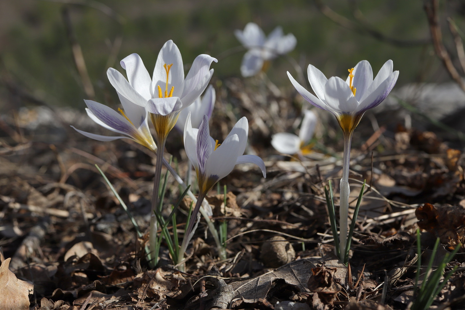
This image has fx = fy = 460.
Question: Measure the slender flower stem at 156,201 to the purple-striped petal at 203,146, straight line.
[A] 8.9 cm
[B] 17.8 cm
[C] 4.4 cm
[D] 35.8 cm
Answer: C

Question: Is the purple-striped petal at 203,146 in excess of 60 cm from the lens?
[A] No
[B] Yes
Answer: A

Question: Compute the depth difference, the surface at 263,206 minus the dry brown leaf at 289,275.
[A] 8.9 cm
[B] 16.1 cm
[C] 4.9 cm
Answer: A

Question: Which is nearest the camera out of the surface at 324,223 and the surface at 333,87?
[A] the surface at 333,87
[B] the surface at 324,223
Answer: A

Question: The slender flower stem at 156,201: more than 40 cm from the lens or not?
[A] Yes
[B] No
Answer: B

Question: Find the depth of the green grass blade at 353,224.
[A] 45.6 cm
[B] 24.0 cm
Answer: B

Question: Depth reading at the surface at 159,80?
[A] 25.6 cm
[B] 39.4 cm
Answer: A

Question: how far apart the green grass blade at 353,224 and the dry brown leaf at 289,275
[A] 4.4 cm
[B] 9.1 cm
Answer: A

